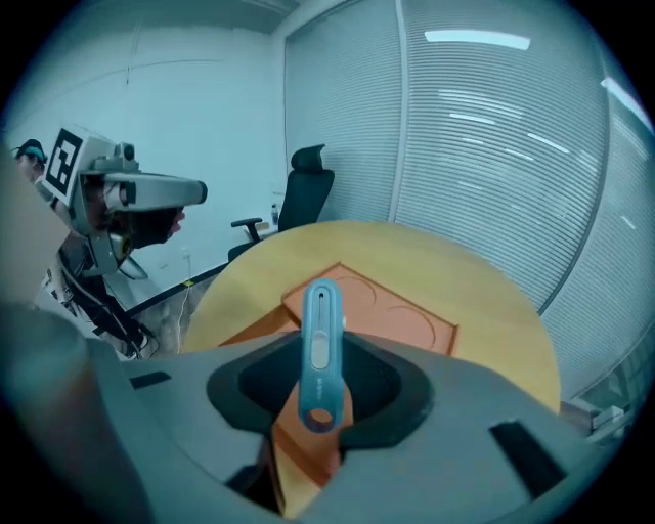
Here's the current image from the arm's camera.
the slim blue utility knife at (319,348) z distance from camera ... 9.8 centimetres
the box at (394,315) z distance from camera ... 21.4 centimetres
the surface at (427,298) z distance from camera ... 33.0 centimetres
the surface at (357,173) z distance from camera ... 94.6 centimetres
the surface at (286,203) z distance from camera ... 118.3 centimetres
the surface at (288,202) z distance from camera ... 116.4 centimetres
